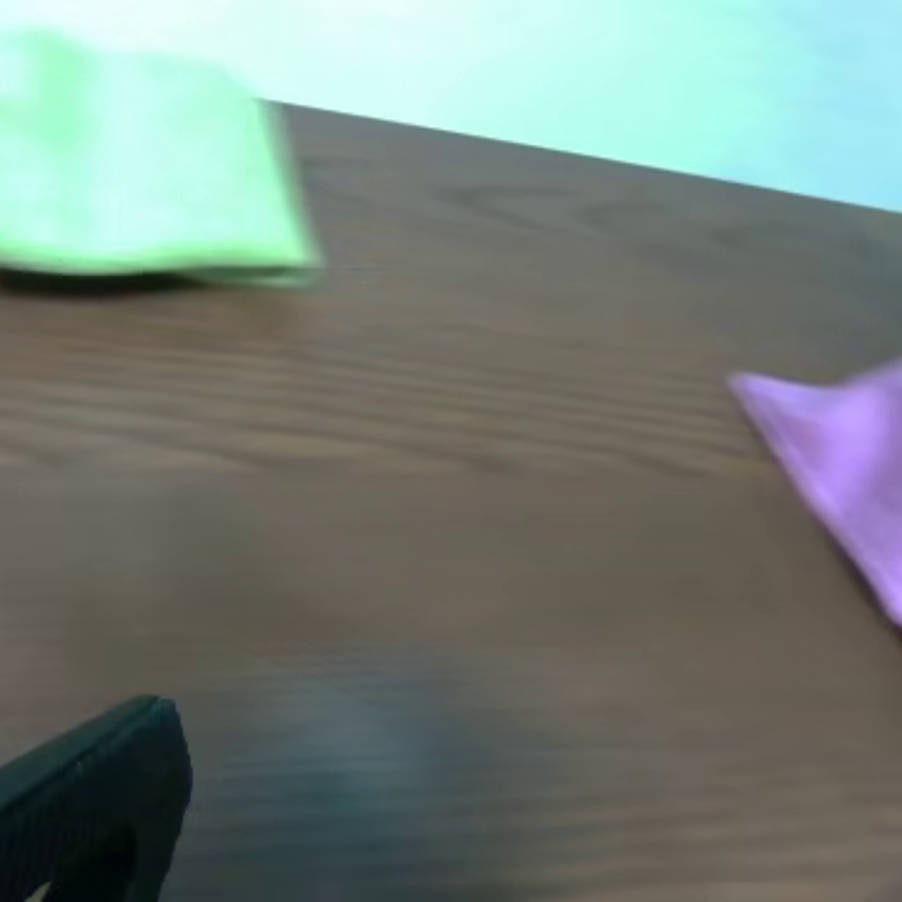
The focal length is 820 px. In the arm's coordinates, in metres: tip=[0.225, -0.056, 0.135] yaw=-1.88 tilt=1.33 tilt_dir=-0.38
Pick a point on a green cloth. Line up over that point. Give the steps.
Green cloth: pixel (101, 159)
Spot straight below the gripper: below the image
Offset right in the image ≈ -0.171 m
Offset up in the image ≈ 0.286 m
Image right, in the arm's axes = (cos(yaw), sin(yaw)) = (cos(-1.88), sin(-1.88)) = (-0.304, -0.953)
Image up, in the arm's axes = (-sin(yaw), cos(yaw)) = (0.953, -0.304)
Move = offset right × image right + offset up × image up = -0.171 × (-0.304, -0.953) + 0.286 × (0.953, -0.304) = (0.325, 0.076) m
New position = tip + move = (0.225, -0.056) + (0.325, 0.076) = (0.550, 0.020) m
Distance to move = √(0.325² + 0.076²) = 0.334 m
Already lined up (within 0.02 m)? 0.334 ≥ 0.02, so no
